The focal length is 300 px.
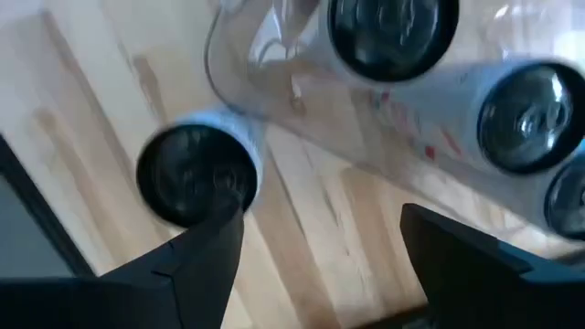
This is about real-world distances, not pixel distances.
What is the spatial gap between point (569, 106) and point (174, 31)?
0.28 metres

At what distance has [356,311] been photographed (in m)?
0.36

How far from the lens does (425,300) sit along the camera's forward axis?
0.36 metres

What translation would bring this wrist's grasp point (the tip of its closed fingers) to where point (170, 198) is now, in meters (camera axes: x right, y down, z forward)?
(-0.071, -0.003, 0.030)

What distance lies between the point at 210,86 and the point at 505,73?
0.23m

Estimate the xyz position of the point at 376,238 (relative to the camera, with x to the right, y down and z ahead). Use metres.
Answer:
(0.087, 0.083, 0.331)

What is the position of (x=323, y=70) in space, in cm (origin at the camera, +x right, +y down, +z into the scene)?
(2.3, -8.8, 27.6)

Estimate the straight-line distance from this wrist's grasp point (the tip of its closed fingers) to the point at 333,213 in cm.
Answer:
21.3

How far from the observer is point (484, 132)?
0.450 ft

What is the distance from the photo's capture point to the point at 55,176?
0.28 meters

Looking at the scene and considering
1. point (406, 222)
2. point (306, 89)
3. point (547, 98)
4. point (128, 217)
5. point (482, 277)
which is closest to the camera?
point (482, 277)

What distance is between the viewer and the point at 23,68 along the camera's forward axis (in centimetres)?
25.6

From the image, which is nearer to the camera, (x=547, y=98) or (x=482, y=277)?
(x=482, y=277)

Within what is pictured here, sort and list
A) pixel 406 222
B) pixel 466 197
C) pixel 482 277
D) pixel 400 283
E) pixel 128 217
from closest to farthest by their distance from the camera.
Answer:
pixel 482 277 → pixel 406 222 → pixel 128 217 → pixel 466 197 → pixel 400 283

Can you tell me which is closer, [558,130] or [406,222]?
[406,222]

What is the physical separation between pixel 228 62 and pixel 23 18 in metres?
0.17

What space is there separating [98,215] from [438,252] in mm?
326

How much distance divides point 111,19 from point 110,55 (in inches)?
1.15

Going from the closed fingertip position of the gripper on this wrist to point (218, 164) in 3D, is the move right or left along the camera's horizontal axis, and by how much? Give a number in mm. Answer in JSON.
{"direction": "left", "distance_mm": 48}

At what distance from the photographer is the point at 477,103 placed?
0.449 feet

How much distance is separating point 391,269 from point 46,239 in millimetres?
372

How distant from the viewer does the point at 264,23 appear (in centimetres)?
26.1

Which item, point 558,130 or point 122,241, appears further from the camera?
point 122,241

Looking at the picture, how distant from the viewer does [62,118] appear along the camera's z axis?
0.27 m

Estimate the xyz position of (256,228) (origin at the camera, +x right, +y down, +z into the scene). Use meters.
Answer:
(-0.045, 0.067, 0.316)

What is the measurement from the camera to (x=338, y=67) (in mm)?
129

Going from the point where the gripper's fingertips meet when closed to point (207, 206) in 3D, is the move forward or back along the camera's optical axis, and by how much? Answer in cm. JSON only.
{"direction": "forward", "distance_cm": 3.2}
